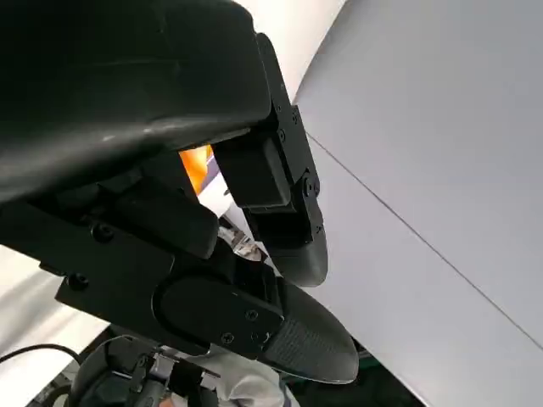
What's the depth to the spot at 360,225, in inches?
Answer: 25.1
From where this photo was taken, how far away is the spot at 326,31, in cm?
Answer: 48.9
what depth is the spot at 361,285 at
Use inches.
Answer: 27.8
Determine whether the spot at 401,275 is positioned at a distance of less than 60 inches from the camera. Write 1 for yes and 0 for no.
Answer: 1
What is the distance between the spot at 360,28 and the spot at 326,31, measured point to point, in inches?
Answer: 2.0
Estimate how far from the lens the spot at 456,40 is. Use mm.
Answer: 412
